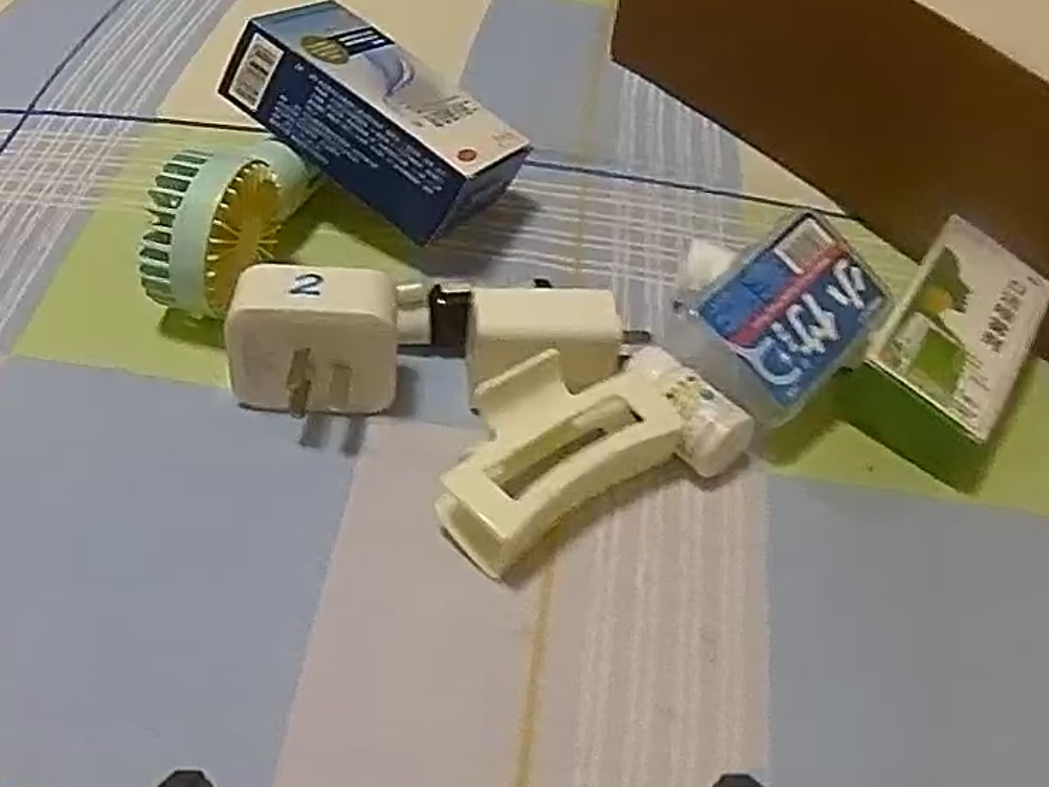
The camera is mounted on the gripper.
Sorting detections by x descending, would the brown box near x=913, y=47 come before or after an object sitting exactly at the image centre?

Before

If a marble started at the white charger block near x=306, y=335 and rolled straight toward the right edge of the photo, would it cross the photo's centre line?

Yes

